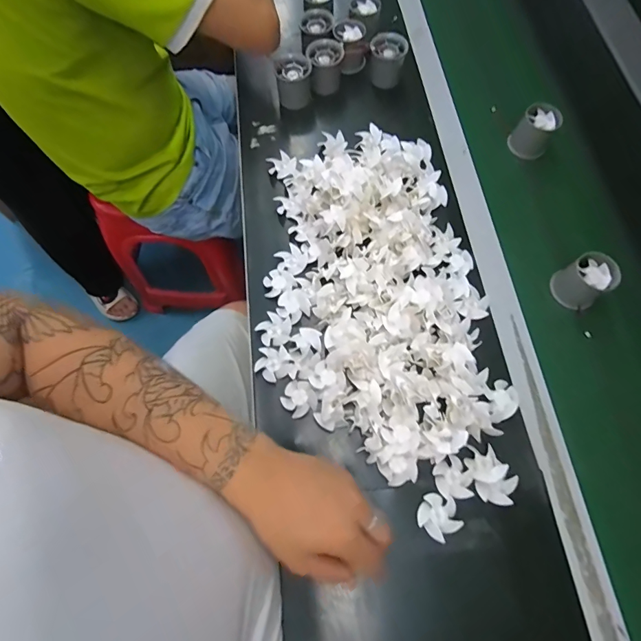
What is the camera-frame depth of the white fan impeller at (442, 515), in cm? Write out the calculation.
Edge pixels: (424, 495), (456, 532)
True size across the line of sight ~ 5.0 cm
Size in pixels = sqrt((456 - 424)**2 + (532 - 495)**2) = 49 px
Focal length ~ 390 px
Depth = focal length * true size / size in pixels = 390 * 5.0 / 49 = 39.8 cm
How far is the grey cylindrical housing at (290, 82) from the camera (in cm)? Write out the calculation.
Edge pixels: (290, 53), (299, 110)
True size across the line of sight ~ 9.1 cm
Size in pixels = sqrt((299 - 290)**2 + (110 - 53)**2) = 58 px
Depth = focal length * true size / size in pixels = 390 * 9.1 / 58 = 61.2 cm
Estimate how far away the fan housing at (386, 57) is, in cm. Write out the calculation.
Edge pixels: (394, 32), (378, 88)
True size across the line of sight ~ 9.4 cm
Size in pixels = sqrt((394 - 378)**2 + (88 - 32)**2) = 58 px
Depth = focal length * true size / size in pixels = 390 * 9.4 / 58 = 63.2 cm
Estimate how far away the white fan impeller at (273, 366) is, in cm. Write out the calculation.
Edge pixels: (254, 364), (292, 364)
True size across the line of sight ~ 4.5 cm
Size in pixels = 292 - 254 = 38 px
Depth = focal length * true size / size in pixels = 390 * 4.5 / 38 = 46.2 cm
